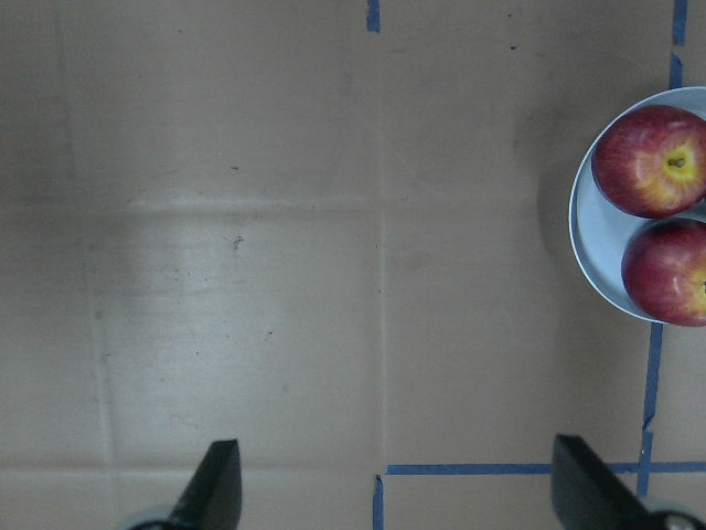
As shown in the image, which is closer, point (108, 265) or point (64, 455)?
point (108, 265)

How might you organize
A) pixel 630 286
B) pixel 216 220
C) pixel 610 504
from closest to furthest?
pixel 610 504
pixel 630 286
pixel 216 220

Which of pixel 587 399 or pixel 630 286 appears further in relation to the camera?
pixel 587 399

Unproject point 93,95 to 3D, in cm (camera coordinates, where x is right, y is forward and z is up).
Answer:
(-20.8, 40.7, 13.7)

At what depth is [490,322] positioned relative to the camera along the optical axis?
42.8cm

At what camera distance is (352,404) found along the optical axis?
1.452 ft

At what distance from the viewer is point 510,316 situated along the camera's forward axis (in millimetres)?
427

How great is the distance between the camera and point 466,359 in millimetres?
433

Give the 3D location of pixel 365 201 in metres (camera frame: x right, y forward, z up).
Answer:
(0.009, 0.415, 0.053)

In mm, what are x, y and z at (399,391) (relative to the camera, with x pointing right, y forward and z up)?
(39, 440, -107)

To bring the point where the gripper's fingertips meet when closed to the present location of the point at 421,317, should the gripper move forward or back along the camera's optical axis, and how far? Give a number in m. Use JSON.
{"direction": "forward", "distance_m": 0.268}

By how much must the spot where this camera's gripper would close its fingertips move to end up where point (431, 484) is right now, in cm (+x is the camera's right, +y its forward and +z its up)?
(5.6, 29.2, -13.4)

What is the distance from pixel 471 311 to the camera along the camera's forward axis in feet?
1.400

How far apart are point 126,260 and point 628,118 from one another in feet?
1.307

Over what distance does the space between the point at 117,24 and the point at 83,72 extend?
0.046 meters

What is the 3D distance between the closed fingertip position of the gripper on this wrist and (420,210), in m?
0.278

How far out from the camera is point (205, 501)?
11.4 cm

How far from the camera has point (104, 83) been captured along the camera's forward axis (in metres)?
0.406

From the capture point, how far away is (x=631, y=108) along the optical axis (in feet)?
1.242

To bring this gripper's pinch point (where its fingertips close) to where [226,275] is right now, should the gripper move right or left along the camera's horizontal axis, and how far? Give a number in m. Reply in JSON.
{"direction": "left", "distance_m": 0.119}

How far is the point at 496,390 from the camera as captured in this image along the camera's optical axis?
1.434 ft

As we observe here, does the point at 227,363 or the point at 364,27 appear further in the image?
the point at 227,363

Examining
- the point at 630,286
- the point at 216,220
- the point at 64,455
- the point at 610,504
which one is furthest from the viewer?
the point at 64,455

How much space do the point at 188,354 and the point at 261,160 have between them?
0.581ft

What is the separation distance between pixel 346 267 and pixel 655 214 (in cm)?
22.9

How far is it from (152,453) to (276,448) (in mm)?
111

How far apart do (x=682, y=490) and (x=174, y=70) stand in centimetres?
55.6
